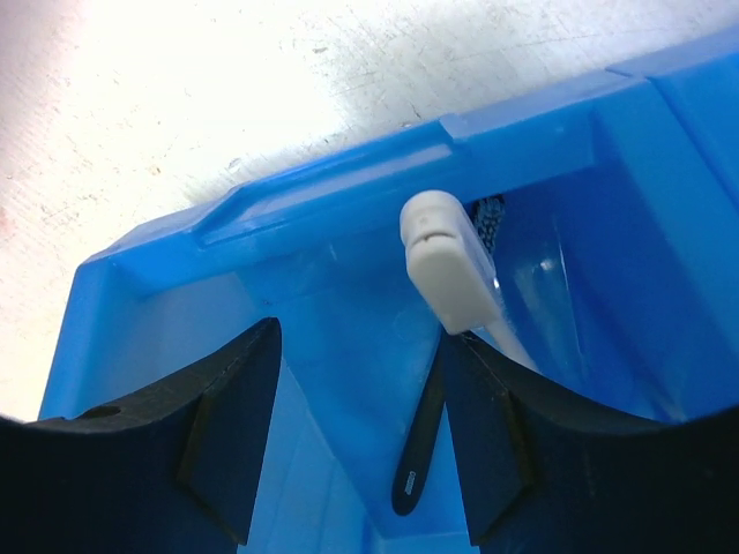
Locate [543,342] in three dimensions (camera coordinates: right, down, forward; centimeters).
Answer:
(7.2, 2.7, 18.5)

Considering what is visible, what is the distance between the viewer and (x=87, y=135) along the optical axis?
0.550 feet

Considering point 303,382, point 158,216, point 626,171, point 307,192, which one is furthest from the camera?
point 303,382

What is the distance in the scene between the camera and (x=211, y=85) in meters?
0.154

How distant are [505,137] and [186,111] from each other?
115 millimetres

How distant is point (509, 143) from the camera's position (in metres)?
0.100

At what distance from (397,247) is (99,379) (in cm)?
10.6

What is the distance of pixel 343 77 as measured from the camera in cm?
14.9

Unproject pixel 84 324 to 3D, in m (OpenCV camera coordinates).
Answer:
(-0.073, 0.013, 0.117)

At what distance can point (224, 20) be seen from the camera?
144 mm

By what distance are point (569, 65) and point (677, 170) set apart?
0.244 ft

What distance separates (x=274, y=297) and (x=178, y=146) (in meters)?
0.069

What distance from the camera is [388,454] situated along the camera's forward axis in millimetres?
229

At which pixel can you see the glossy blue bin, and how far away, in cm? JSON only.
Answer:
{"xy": [323, 208], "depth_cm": 11.2}

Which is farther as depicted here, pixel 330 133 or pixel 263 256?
pixel 330 133

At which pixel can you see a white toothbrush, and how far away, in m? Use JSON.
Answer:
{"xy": [445, 260], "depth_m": 0.096}

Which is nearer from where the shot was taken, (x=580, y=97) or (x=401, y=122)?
(x=580, y=97)

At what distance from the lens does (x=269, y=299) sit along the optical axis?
0.191 metres

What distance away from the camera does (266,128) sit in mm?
160
